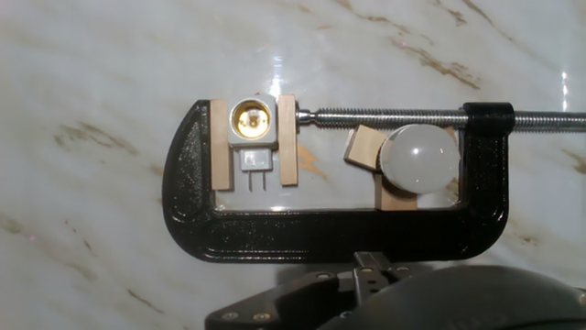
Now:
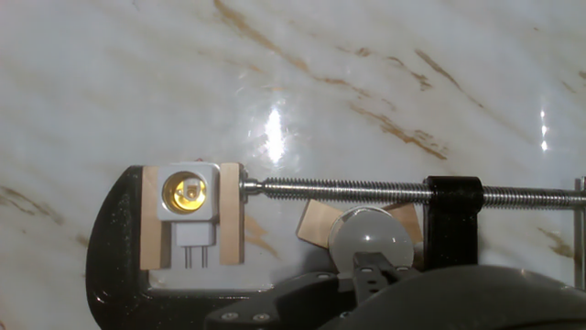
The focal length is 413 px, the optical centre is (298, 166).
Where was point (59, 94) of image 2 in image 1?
[127, 38]
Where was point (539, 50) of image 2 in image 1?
out of view
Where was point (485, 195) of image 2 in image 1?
[516, 119]
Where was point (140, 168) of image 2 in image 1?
[207, 101]
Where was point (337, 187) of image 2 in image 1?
[382, 115]
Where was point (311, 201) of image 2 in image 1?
[360, 126]
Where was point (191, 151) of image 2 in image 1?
[248, 87]
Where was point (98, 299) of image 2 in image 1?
[174, 218]
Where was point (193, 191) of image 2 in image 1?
[254, 120]
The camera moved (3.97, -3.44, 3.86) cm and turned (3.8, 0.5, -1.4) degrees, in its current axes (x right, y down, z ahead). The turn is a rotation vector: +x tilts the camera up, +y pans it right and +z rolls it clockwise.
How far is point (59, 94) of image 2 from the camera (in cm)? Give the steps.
Same point in image 1: (127, 38)
Lens distortion: small
Without the rotation = (127, 38) rotated by (-3.8, -0.5, 1.4) degrees = (129, 63)
Disparity in x = 129 - 59 = 70 px
Pixels from centre = 129 - 298 = -169 px
Depth = (focal length * move right - pixels from centre * move ahead) / disparity = (413 * 3.97 - (-169) * 3.86) / 70 = (1639.61 - (-652.34)) / 70 = 2291.95 / 70 = 32.7 cm
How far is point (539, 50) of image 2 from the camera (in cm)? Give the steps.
Same point in image 1: out of view, so can't triangulate
Estimated depth: about 34.6 cm
